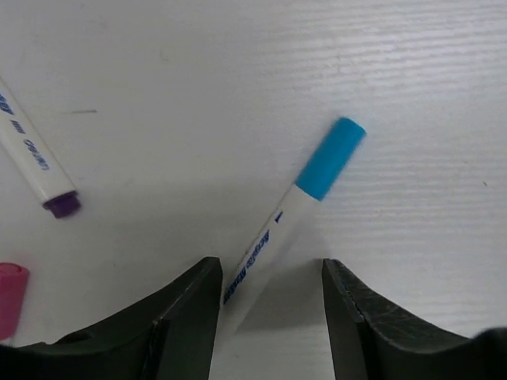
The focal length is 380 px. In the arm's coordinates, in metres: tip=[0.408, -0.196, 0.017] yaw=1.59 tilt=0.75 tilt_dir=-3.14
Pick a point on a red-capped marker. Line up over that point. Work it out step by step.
Red-capped marker: pixel (0, 311)
Going straight down, the gripper lands at: (271, 265)
Offset right in the picture ≈ -0.105 m
Offset up in the picture ≈ -0.016 m
Picture right, in the arm's axes = (cos(yaw), sin(yaw)) = (cos(1.59), sin(1.59)) = (-0.019, 1.000)
Picture up, in the arm's axes = (-sin(yaw), cos(yaw)) = (-1.000, -0.019)
Move = offset right × picture right + offset up × picture up = -0.105 × (-0.019, 1.000) + (-0.016) × (-1.000, -0.019) = (0.018, -0.105) m
Goal = tip + move = (0.408, -0.196) + (0.018, -0.105) = (0.426, -0.301) m
Length of the move = √(0.018² + (-0.105)²) = 0.107 m
Lined up before the move (within 0.02 m)? 0.107 ≥ 0.02, so no
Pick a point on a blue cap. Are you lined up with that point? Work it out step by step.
Blue cap: pixel (329, 159)
Going straight down, the gripper lands at: (271, 265)
Offset right in the picture ≈ 0.023 m
Offset up in the picture ≈ 0.042 m
Picture right, in the arm's axes = (cos(yaw), sin(yaw)) = (cos(1.59), sin(1.59)) = (-0.019, 1.000)
Picture up, in the arm's axes = (-sin(yaw), cos(yaw)) = (-1.000, -0.019)
Move = offset right × picture right + offset up × picture up = 0.023 × (-0.019, 1.000) + 0.042 × (-1.000, -0.019) = (-0.042, 0.022) m
Goal = tip + move = (0.408, -0.196) + (-0.042, 0.022) = (0.366, -0.174) m
Length of the move = √((-0.042)² + 0.022²) = 0.047 m
Lined up (within 0.02 m)? 0.047 ≥ 0.02, so no
